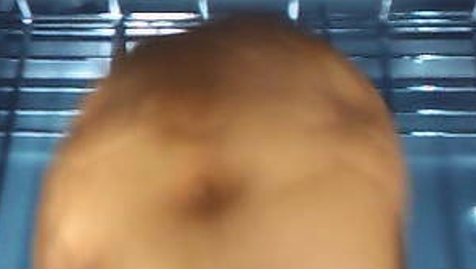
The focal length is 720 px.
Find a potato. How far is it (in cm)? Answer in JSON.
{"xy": [224, 245], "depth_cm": 10.4}
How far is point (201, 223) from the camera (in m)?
0.106
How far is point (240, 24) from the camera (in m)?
0.129
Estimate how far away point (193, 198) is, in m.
0.107
